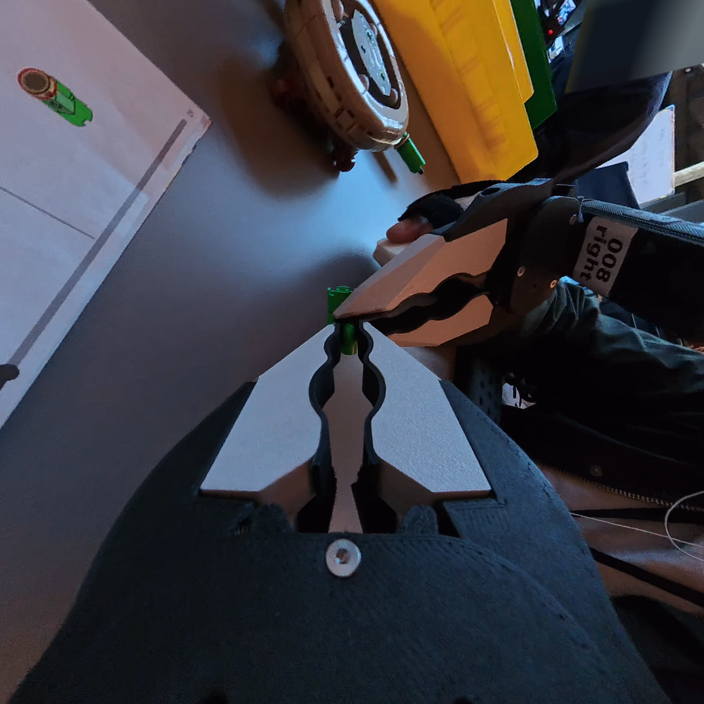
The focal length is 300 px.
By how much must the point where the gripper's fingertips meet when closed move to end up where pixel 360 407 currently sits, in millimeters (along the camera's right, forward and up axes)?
(7, 60, -54)

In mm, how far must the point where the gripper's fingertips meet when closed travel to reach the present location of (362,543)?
112

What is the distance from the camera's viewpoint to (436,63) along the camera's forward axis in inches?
13.92

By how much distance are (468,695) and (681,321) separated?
0.591 ft

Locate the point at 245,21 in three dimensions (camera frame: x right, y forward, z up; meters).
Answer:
(-0.068, 0.189, 0.211)

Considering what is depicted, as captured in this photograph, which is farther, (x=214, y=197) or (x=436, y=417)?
(x=214, y=197)

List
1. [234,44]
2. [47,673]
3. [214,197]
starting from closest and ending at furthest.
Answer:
1. [47,673]
2. [214,197]
3. [234,44]

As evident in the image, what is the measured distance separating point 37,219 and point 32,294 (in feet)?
0.092

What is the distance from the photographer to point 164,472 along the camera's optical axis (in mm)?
68

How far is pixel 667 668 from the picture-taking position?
246 millimetres

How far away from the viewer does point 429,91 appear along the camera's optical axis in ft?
1.239

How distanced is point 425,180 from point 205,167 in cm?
29.3

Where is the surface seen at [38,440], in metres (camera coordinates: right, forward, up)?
(-0.101, 0.095, -0.028)

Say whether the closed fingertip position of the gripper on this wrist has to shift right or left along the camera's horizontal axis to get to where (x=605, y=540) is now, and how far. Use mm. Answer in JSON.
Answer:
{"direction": "right", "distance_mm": 275}

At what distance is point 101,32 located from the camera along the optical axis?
0.127m

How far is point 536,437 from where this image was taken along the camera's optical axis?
0.396 m

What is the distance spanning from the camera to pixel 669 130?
266.4cm

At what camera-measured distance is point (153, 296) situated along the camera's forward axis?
0.126 metres

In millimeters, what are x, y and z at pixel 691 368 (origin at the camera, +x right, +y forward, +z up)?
(392, 342, -19)

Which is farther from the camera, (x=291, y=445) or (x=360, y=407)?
(x=360, y=407)

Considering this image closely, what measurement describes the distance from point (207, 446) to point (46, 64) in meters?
0.158

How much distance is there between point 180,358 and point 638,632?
44.1 centimetres

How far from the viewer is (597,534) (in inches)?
12.80

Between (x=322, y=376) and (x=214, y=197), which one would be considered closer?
(x=322, y=376)

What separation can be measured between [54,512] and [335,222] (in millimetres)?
214

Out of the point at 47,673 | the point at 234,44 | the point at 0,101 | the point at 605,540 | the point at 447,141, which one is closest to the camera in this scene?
the point at 47,673

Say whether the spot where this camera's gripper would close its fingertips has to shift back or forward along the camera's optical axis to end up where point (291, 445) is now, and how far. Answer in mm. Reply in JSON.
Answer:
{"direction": "back", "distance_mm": 78}
